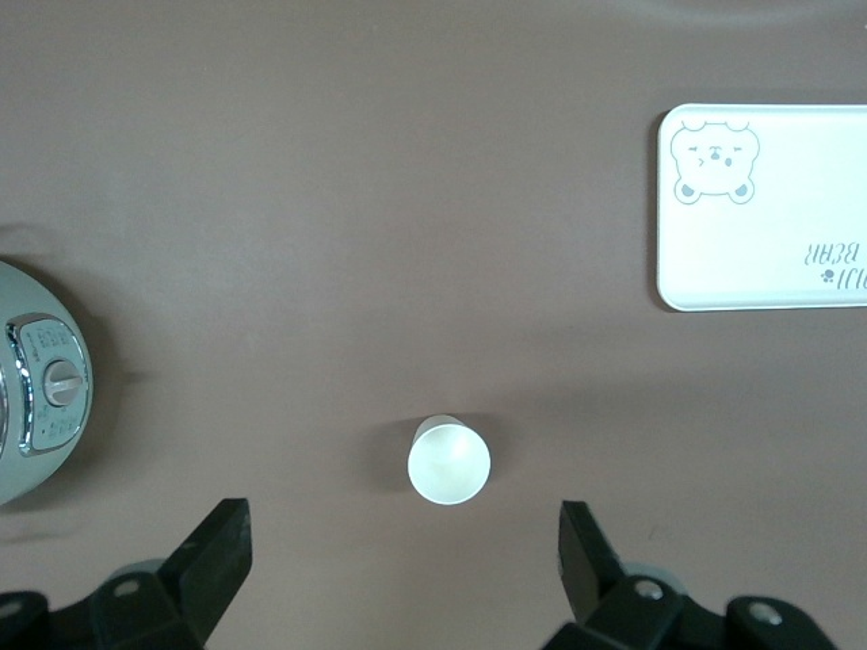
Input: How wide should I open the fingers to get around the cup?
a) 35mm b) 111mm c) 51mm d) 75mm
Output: d)
